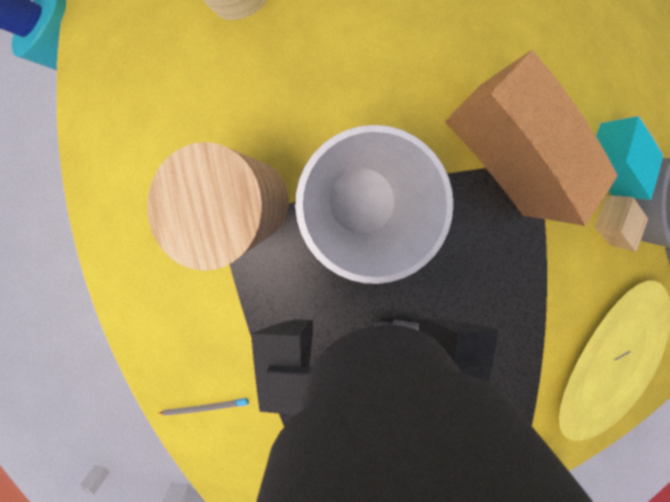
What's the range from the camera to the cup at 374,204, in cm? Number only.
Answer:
21.0
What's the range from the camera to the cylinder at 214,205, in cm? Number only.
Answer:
13.1
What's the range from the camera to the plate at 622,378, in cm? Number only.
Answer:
24.9
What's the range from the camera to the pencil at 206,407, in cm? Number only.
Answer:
24.1
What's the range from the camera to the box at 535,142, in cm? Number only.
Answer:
13.4
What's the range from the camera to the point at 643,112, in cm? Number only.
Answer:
19.3
